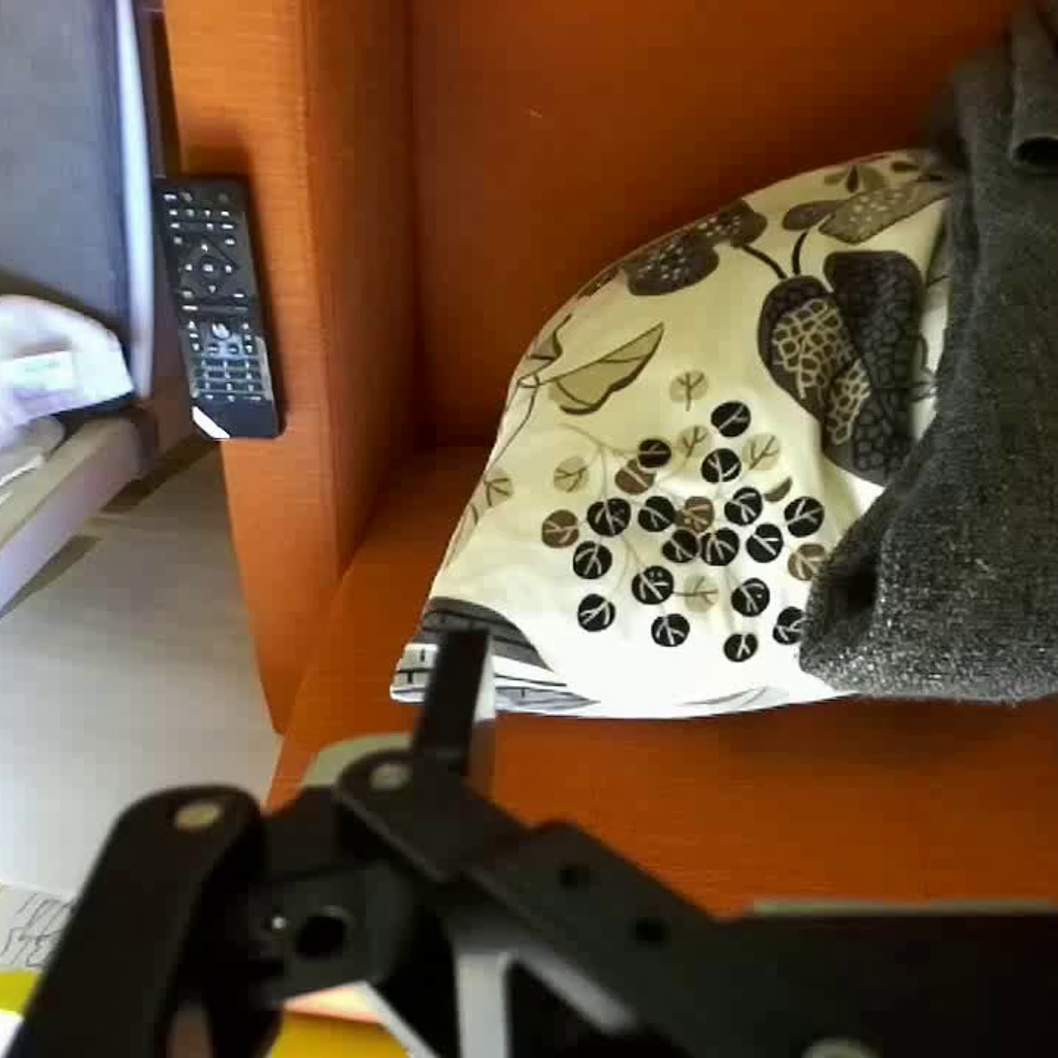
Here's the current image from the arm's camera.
Seen through the back of a slide of this image, which side holds the black remote, right or left?
(a) left (b) right
-> (b) right
Compared with the left side of the image, does the right side show more or less of the black remote?
(a) less (b) more
-> (a) less
